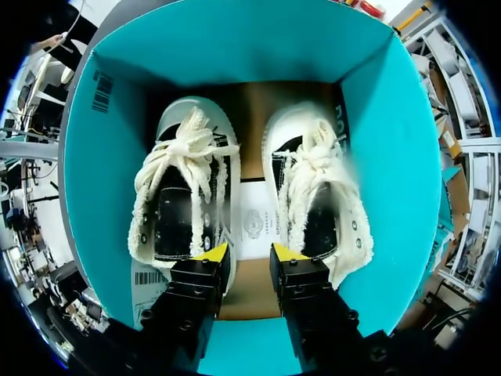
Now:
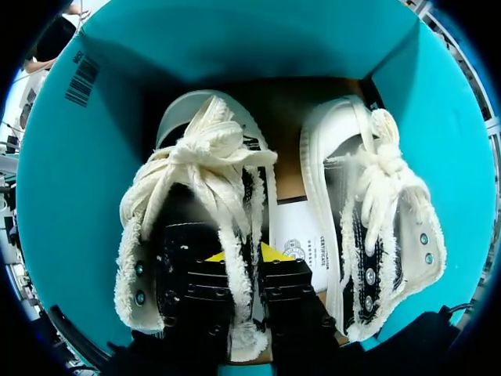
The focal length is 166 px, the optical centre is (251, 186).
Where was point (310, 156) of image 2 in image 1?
[266, 148]
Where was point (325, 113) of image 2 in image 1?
[280, 117]
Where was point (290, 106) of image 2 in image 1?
[261, 107]
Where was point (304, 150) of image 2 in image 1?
[264, 144]
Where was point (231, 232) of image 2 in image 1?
[197, 194]
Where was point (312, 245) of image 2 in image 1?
[269, 217]
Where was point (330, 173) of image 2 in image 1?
[275, 163]
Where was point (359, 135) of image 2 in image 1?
[301, 136]
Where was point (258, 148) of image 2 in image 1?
[226, 142]
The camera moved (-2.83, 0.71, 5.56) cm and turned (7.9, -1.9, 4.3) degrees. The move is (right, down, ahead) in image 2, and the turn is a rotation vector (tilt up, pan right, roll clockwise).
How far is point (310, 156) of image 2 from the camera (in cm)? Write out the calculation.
In image 1: (266, 148)
Lens distortion: small
With the camera's turn undone = (266, 148) rotated by (-7.9, 1.9, -4.3) degrees = (269, 170)
Disparity in x = 269 - 310 = -41 px
Pixels from centre = 269 - 251 = 18 px
Depth = (focal length * move right - pixels from centre * move ahead) / disparity = (166 * (-2.83) - 18 * 5.56) / (-41) = (-469.78 - 100.08) / (-41) = -569.86 / (-41) = 13.9 cm
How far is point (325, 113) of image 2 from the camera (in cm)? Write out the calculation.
In image 1: (280, 117)
Lens distortion: too large to triangulate
Depth: about 11.4 cm
